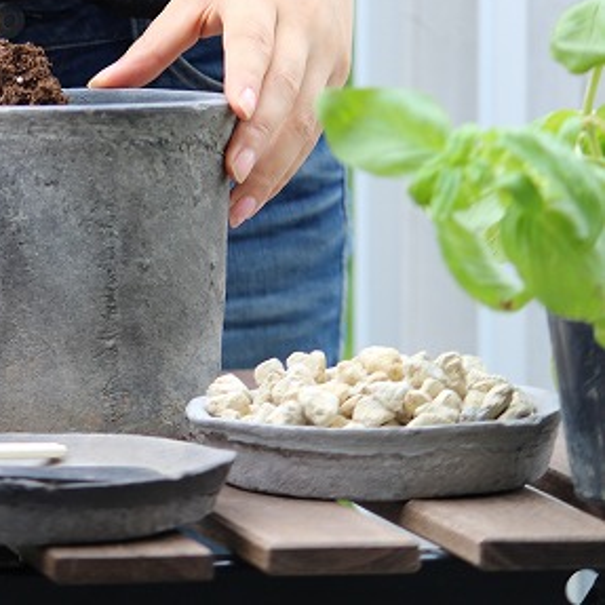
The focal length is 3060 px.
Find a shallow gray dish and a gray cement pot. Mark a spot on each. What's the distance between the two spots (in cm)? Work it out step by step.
Shallow gray dish: at (15, 496), depth: about 129.5 cm
Gray cement pot: at (79, 258), depth: about 147.5 cm
Offset in the image plane: about 10.2 cm
Depth offset = 147.5 - 129.5 = 18.0 cm
Distance = sqrt(offset in the image plane^2 + depth offset^2) = sqrt(10.2^2 + 18.0^2) = 20.7 cm
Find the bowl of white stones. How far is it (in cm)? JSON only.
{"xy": [376, 426], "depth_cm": 140.7}
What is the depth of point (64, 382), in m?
1.49
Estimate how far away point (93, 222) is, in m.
1.47
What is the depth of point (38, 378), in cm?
149.3
